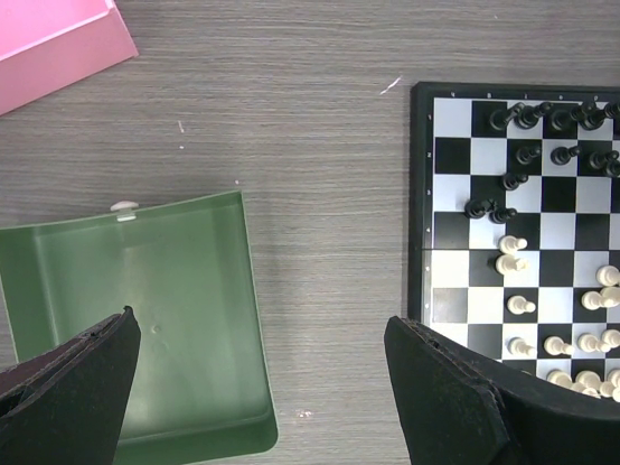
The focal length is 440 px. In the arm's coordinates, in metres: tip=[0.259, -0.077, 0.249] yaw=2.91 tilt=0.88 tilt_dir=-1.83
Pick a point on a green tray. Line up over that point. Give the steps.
Green tray: pixel (175, 262)
Going straight down, the gripper lands at: (254, 294)
Error right in the image ~ -0.069 m
Error up in the image ~ 0.026 m
Image right, in the arm's axes = (cos(yaw), sin(yaw)) = (cos(2.91), sin(2.91)) = (-0.973, 0.230)
Image up, in the arm's axes = (-sin(yaw), cos(yaw)) = (-0.230, -0.973)
Move = error right * image right + error up * image up = -0.069 * (-0.973, 0.230) + 0.026 * (-0.230, -0.973) = (0.061, -0.041) m
Target = tip + move = (0.259, -0.077) + (0.061, -0.041) = (0.320, -0.118) m
Length of the move = sqrt(0.061**2 + (-0.041)**2) = 0.073 m
Already lined up (within 0.02 m)? 0.073 >= 0.02, so no
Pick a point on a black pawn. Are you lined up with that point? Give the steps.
Black pawn: pixel (562, 156)
Going straight down, the gripper lands at: (254, 294)
Error right in the image ~ 0.259 m
Error up in the image ~ 0.118 m
Image right, in the arm's axes = (cos(yaw), sin(yaw)) = (cos(2.91), sin(2.91)) = (-0.973, 0.230)
Image up, in the arm's axes = (-sin(yaw), cos(yaw)) = (-0.230, -0.973)
Move = error right * image right + error up * image up = 0.259 * (-0.973, 0.230) + 0.118 * (-0.230, -0.973) = (-0.279, -0.055) m
Target = tip + move = (0.259, -0.077) + (-0.279, -0.055) = (-0.020, -0.132) m
Length of the move = sqrt((-0.279)**2 + (-0.055)**2) = 0.284 m
Lined up (within 0.02 m)? 0.284 >= 0.02, so no
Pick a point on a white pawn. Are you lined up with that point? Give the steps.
White pawn: pixel (508, 243)
Going straight down, the gripper lands at: (254, 294)
Error right in the image ~ 0.213 m
Error up in the image ~ 0.043 m
Image right, in the arm's axes = (cos(yaw), sin(yaw)) = (cos(2.91), sin(2.91)) = (-0.973, 0.230)
Image up, in the arm's axes = (-sin(yaw), cos(yaw)) = (-0.230, -0.973)
Move = error right * image right + error up * image up = 0.213 * (-0.973, 0.230) + 0.043 * (-0.230, -0.973) = (-0.217, 0.007) m
Target = tip + move = (0.259, -0.077) + (-0.217, 0.007) = (0.042, -0.070) m
Length of the move = sqrt((-0.217)**2 + 0.007**2) = 0.217 m
Lined up (within 0.02 m)? 0.217 >= 0.02, so no
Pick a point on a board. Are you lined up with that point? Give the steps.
Board: pixel (572, 219)
Going straight down, the gripper lands at: (254, 294)
Error right in the image ~ 0.274 m
Error up in the image ~ 0.066 m
Image right, in the arm's axes = (cos(yaw), sin(yaw)) = (cos(2.91), sin(2.91)) = (-0.973, 0.230)
Image up, in the arm's axes = (-sin(yaw), cos(yaw)) = (-0.230, -0.973)
Move = error right * image right + error up * image up = 0.274 * (-0.973, 0.230) + 0.066 * (-0.230, -0.973) = (-0.282, -0.001) m
Target = tip + move = (0.259, -0.077) + (-0.282, -0.001) = (-0.023, -0.078) m
Length of the move = sqrt((-0.282)**2 + (-0.001)**2) = 0.282 m
Lined up (within 0.02 m)? 0.282 >= 0.02, so no
